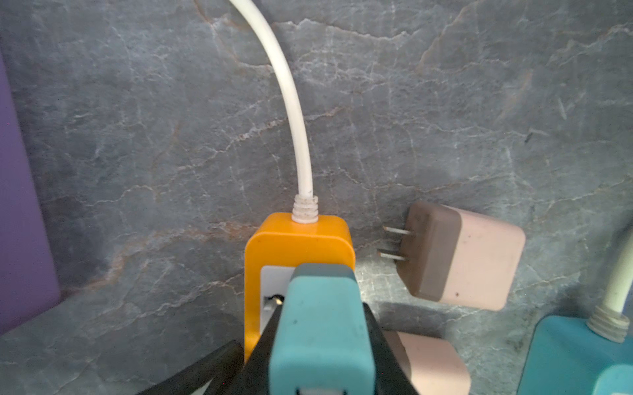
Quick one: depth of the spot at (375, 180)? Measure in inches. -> 4.8 in.
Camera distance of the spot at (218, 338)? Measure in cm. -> 13.8 cm.
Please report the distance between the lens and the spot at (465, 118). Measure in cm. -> 11.7 cm.
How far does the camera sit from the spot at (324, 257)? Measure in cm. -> 9.6 cm.
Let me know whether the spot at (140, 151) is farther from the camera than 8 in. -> No.
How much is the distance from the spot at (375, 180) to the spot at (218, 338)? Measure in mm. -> 132 mm.
